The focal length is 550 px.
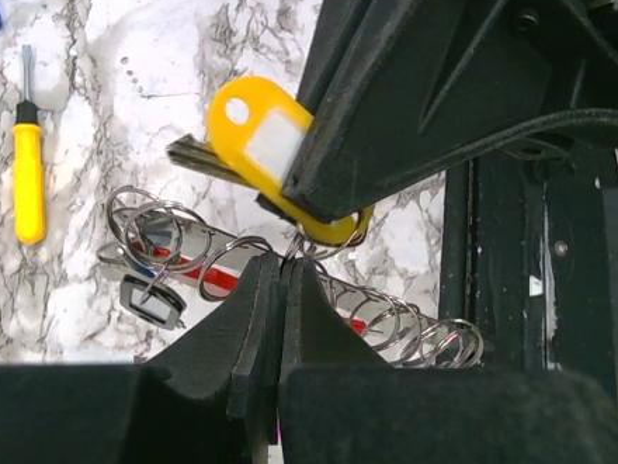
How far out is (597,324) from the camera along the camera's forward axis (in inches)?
17.86

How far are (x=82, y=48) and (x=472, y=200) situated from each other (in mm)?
336

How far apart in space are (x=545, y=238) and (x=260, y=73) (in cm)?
27.5

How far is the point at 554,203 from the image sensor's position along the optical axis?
1.557ft

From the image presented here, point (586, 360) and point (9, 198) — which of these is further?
point (586, 360)

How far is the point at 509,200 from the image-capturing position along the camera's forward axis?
0.468 m

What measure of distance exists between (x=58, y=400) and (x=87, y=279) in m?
0.365

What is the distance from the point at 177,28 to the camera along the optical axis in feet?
1.435

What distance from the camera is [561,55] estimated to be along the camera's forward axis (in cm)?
14.9

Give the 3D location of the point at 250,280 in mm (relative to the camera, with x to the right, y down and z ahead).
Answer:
(-13, 10, 121)

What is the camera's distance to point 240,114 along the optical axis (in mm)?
118

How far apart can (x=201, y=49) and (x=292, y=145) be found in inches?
13.75

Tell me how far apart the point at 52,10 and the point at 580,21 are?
1.327 ft

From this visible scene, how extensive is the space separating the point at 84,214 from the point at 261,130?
0.984 ft

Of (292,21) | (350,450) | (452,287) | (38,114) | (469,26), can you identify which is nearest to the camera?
(350,450)

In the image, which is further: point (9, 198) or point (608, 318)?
point (608, 318)

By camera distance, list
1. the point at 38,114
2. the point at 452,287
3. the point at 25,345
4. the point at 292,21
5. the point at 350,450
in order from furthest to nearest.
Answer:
1. the point at 292,21
2. the point at 452,287
3. the point at 38,114
4. the point at 25,345
5. the point at 350,450

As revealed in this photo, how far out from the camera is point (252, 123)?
11.9 centimetres

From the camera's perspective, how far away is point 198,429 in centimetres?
4.8

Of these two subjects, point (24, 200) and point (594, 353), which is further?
point (594, 353)

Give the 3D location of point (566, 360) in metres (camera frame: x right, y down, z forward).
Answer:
(0.203, 0.101, 0.437)

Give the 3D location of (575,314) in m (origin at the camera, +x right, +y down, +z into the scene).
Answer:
(0.217, 0.067, 0.451)

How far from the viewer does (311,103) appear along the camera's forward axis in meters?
0.131
